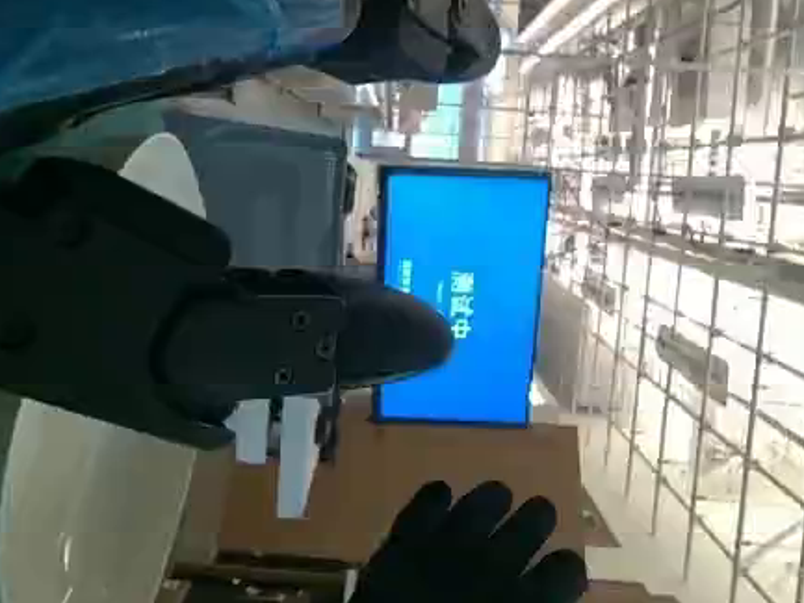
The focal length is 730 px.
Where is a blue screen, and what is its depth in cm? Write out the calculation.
Pixel: (461, 299)
Edges: (454, 424), (465, 166)
Apparent size = √((465 - 454)² + (424 - 166)²) = 258 px
Actual size ≈ 53.6 cm
Distance = focal length × actual size / apparent size = 730 × 53.6 / 258 = 151.7 cm
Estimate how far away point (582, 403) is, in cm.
509.2
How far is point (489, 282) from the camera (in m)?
1.448
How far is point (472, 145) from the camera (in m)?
5.309
